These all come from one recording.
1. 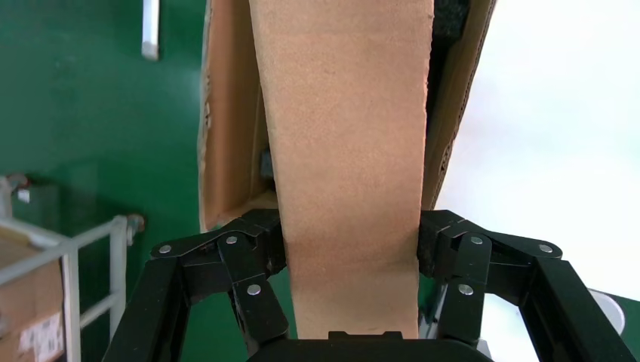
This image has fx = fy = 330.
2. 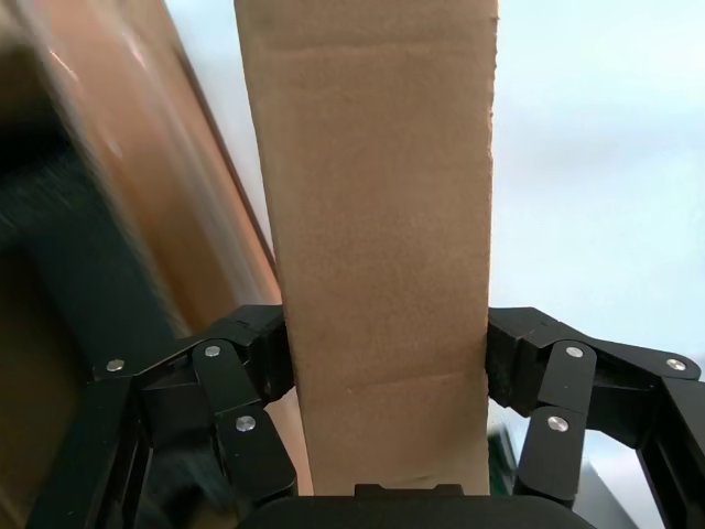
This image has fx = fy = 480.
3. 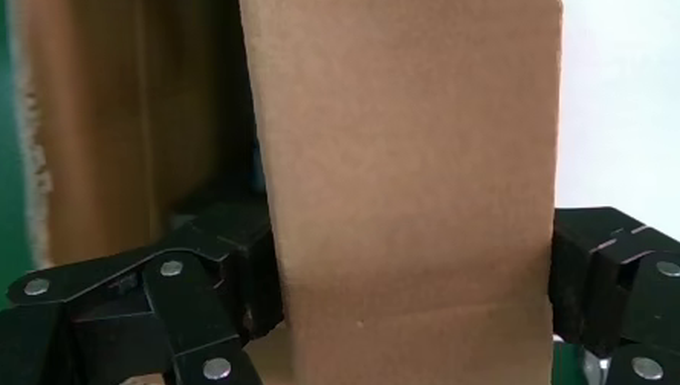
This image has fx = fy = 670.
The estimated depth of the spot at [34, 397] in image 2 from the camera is 47.3 centimetres.
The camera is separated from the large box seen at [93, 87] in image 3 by 46.8 centimetres.
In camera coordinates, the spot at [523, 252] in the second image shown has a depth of 44.2 centimetres.
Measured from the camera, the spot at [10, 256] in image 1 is 111.1 centimetres away.
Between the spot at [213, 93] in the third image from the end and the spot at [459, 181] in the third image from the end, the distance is 40.9 centimetres.
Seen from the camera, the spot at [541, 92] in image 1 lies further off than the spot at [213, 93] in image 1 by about 7.3 centimetres.
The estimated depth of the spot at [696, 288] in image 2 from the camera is 45.8 centimetres.
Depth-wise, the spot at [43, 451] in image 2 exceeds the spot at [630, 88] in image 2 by 6.3 centimetres.
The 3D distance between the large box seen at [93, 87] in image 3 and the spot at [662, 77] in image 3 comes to 43.9 centimetres.
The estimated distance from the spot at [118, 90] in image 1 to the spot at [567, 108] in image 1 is 155.3 centimetres.
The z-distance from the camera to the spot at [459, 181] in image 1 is 55.3 centimetres.
